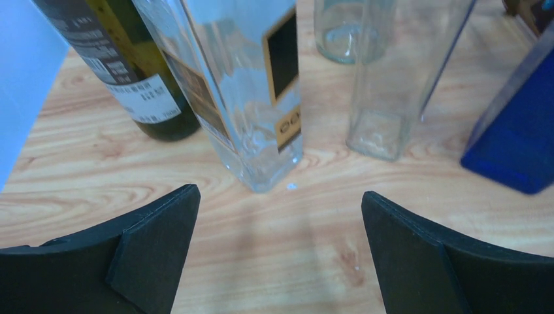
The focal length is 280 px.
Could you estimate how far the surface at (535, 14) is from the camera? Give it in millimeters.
approximately 321 millimeters
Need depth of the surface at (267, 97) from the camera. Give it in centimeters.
approximately 16.8 centimeters
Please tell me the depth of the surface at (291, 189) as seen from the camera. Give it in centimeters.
approximately 24.8 centimeters
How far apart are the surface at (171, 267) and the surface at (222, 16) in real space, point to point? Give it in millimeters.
approximately 106 millimeters
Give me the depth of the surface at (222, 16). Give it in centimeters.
approximately 11.6 centimeters
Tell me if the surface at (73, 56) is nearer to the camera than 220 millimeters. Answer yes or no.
no
